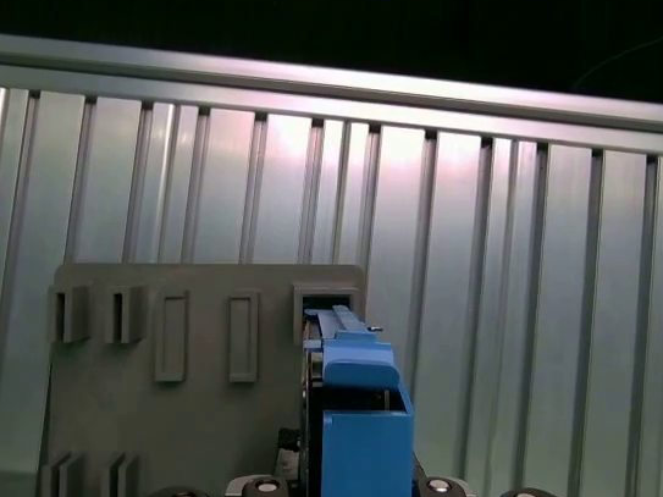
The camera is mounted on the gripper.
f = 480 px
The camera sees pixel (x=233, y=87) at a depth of 0.34 m.
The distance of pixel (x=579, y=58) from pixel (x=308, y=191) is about 1.06 m.
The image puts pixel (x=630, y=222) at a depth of 0.34 m.
